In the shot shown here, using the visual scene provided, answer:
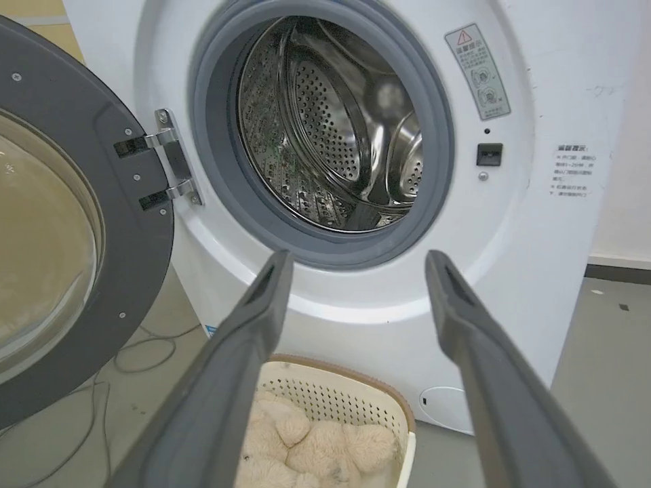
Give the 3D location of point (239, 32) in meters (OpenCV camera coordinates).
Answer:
(-0.091, -0.221, 0.349)

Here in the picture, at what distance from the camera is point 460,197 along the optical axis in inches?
13.23

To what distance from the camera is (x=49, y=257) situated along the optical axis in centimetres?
38.4

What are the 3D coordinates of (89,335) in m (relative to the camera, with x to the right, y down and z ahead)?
(-0.304, 0.119, 0.443)

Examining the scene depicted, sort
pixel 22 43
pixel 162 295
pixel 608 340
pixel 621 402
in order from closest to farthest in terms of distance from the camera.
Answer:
1. pixel 22 43
2. pixel 621 402
3. pixel 608 340
4. pixel 162 295

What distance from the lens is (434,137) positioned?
12.25 inches

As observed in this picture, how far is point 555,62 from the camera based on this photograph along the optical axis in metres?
0.23

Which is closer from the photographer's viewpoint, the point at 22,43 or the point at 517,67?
the point at 517,67

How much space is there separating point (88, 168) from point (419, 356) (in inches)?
18.79

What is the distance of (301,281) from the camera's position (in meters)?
0.51

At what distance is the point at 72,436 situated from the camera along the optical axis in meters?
0.68

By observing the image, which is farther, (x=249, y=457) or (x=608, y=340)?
(x=608, y=340)

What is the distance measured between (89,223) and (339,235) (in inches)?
12.19

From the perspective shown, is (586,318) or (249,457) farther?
(586,318)

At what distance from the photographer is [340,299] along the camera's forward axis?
0.49 meters

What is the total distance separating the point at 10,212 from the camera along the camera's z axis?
1.135ft

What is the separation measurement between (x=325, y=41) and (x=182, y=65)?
38.2cm

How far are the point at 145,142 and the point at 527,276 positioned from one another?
48.4cm

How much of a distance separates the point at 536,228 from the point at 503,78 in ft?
0.46

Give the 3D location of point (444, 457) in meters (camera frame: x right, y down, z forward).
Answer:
(0.190, 0.345, 0.515)

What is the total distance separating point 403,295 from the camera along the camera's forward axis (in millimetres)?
434

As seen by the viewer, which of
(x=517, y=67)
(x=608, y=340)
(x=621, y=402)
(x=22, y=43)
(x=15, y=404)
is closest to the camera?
(x=517, y=67)

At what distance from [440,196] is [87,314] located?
17.76 inches
